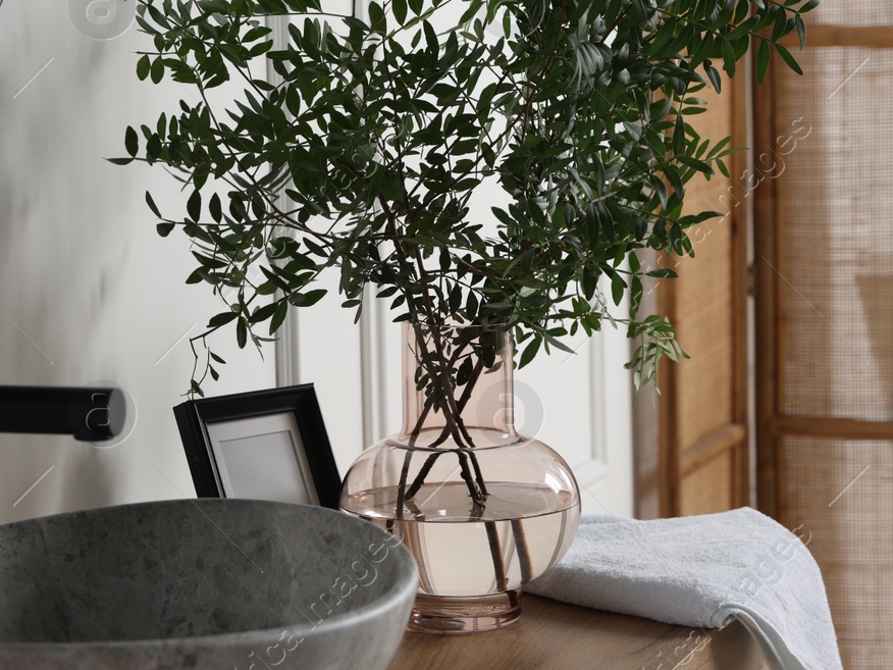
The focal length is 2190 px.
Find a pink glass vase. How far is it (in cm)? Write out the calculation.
Position in the image: (466, 484)
Edge pixels: (442, 330), (488, 628)
Size in the image = √((488 - 442)² + (628 - 330)²) = 302 px
Real size ≈ 20.4 cm
Depth = focal length × real size / size in the image = 2190 × 20.4 / 302 = 147.9 cm
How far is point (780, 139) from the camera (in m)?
2.551
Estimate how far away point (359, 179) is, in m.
1.398
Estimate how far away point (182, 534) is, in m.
1.328
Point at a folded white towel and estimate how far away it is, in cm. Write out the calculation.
Position in the image: (714, 587)
Edge pixels: (573, 538), (837, 639)
Size in the image = √((837 - 573)² + (639 - 538)²) = 283 px
Real size ≈ 19.8 cm
Depth = focal length × real size / size in the image = 2190 × 19.8 / 283 = 153.2 cm
